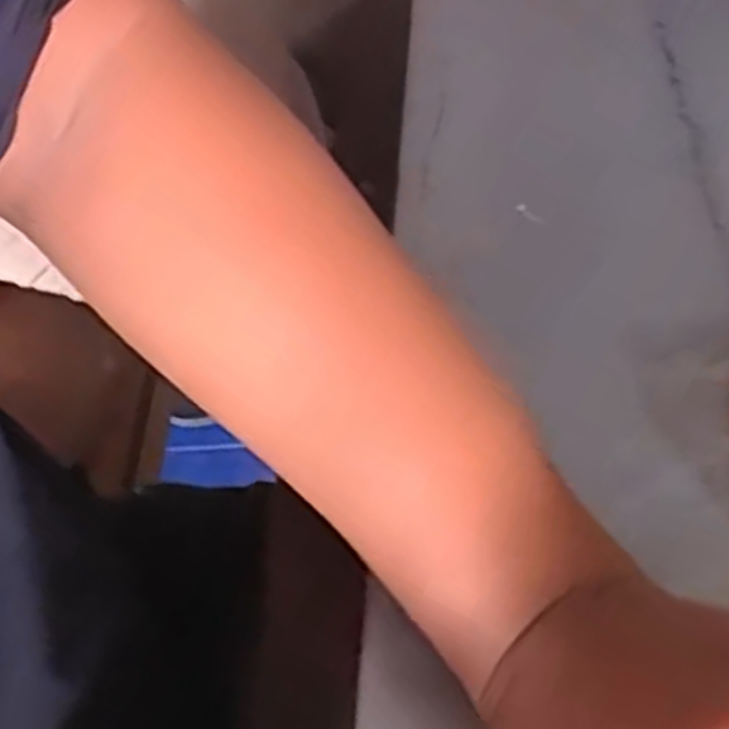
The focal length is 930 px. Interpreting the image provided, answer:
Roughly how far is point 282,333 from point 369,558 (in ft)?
0.243

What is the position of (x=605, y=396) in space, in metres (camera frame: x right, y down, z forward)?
(0.097, 0.013, 0.370)

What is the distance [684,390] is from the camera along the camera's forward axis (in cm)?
36.8

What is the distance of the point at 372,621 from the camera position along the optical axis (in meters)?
0.312

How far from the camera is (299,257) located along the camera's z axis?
0.289 meters

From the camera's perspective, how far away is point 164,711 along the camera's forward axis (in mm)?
395

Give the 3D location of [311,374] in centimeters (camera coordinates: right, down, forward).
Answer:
(-1.6, 0.2, 29.2)

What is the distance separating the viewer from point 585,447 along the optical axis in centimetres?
35.8

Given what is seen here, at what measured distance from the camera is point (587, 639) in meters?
0.253

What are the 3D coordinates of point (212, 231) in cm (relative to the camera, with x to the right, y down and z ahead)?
(-4.6, -4.1, 29.2)

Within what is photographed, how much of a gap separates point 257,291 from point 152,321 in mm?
38

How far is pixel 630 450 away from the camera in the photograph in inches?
13.96

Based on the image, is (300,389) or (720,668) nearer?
(720,668)

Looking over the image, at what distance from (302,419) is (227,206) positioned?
0.070 metres

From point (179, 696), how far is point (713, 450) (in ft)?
0.764

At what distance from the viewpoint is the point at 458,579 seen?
274mm

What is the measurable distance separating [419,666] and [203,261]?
0.472 feet

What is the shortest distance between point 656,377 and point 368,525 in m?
0.149

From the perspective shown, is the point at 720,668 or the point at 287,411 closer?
the point at 720,668

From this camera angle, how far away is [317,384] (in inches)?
11.52
